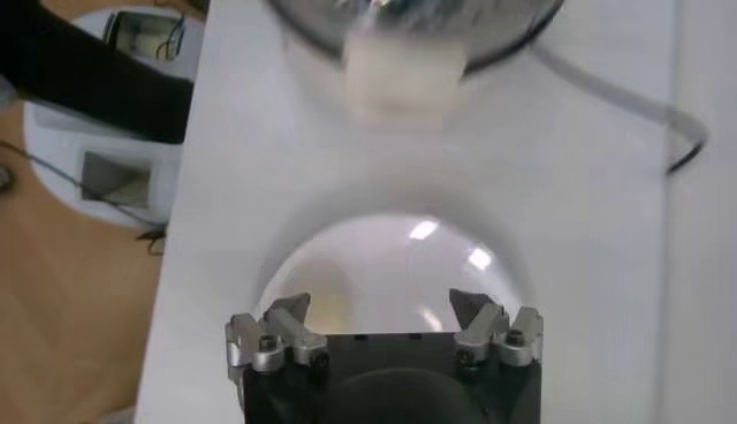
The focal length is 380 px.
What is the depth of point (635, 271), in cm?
47.0
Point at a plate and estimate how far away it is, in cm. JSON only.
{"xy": [392, 247], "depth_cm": 43.8}
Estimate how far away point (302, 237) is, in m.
0.45
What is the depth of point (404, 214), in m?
0.44
